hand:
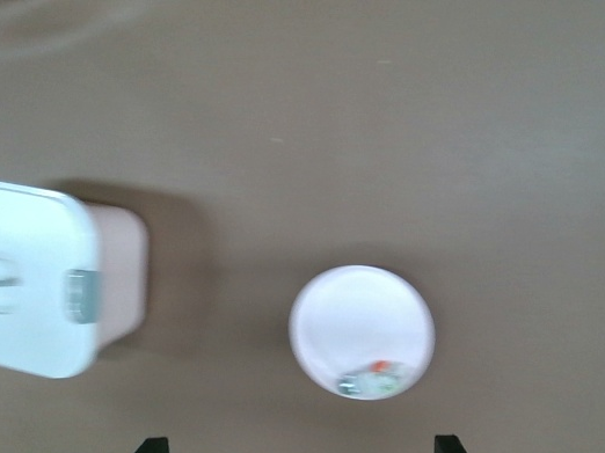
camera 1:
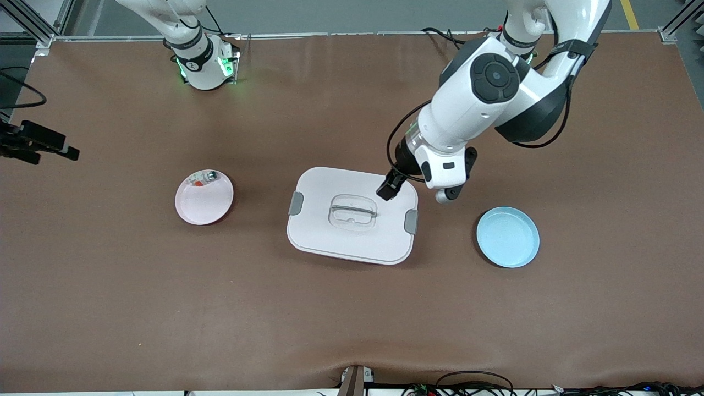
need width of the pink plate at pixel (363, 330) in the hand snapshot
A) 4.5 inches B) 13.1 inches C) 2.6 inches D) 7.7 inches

D) 7.7 inches

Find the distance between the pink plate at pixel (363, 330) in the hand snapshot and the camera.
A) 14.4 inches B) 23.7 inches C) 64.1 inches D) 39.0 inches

B) 23.7 inches

